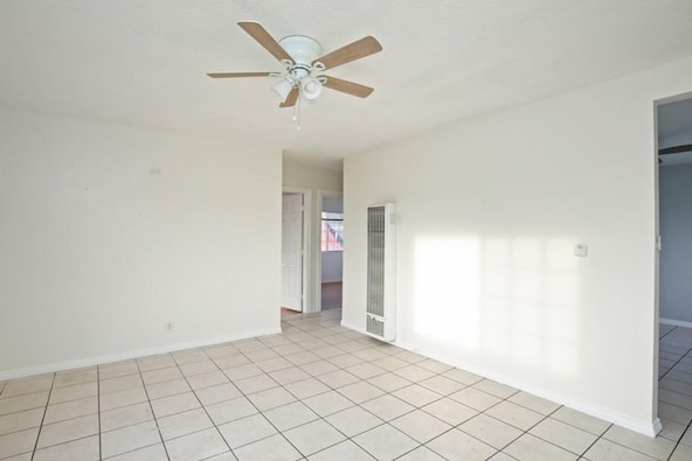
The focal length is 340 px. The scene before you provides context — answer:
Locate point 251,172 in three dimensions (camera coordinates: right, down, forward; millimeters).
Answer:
(-1234, -763, 4535)

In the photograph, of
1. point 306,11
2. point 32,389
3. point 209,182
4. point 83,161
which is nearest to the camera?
point 306,11

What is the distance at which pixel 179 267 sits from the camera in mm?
4024

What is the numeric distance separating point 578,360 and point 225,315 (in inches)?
146

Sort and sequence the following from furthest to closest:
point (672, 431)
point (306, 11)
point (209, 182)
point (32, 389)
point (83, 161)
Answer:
point (209, 182) → point (83, 161) → point (32, 389) → point (672, 431) → point (306, 11)

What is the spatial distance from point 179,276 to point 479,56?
12.2ft

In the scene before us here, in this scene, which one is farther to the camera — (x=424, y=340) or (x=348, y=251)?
(x=348, y=251)

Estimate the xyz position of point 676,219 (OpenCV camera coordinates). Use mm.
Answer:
(5138, -161, 5354)

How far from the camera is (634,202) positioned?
2411mm

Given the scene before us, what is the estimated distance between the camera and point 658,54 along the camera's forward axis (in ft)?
7.14

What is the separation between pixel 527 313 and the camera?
2.97m

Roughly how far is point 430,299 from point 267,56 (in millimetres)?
2857

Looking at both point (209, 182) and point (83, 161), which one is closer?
point (83, 161)

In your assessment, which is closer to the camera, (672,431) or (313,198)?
(672,431)

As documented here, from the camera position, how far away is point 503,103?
2.99 meters

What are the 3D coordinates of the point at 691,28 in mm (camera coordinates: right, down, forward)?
(1905, -1114, 1912)

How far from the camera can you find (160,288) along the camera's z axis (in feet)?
12.8

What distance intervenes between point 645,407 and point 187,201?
4.56 metres

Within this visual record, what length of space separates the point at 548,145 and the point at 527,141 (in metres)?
0.18

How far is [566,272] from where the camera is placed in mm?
2744

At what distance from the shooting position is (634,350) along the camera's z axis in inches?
94.6

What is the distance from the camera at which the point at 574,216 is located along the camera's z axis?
2.70m

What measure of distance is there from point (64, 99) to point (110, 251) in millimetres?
1494
